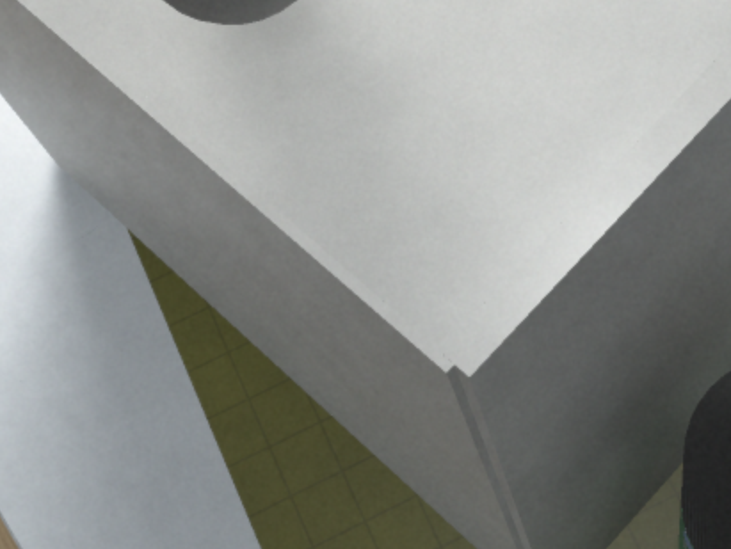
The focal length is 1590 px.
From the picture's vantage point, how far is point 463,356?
0.479 meters

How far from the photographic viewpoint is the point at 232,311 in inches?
34.49

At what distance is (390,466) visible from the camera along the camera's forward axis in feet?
2.884

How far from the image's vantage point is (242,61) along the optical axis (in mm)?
530

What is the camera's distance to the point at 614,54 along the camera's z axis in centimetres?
50.8

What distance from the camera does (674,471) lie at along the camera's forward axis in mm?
867

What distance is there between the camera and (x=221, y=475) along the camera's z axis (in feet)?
2.989

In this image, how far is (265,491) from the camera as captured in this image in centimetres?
90.2
